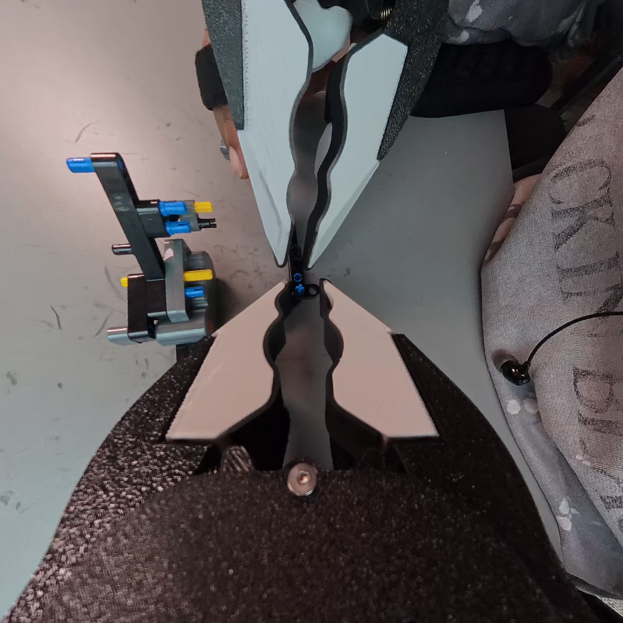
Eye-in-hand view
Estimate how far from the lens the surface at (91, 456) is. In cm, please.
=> 13.4 cm
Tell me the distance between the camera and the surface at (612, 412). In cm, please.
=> 12.4 cm
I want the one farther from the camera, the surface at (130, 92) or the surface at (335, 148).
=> the surface at (130, 92)
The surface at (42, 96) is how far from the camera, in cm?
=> 17.5 cm
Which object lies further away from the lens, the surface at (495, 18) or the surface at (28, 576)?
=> the surface at (495, 18)
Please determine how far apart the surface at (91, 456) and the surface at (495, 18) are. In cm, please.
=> 38.2 cm
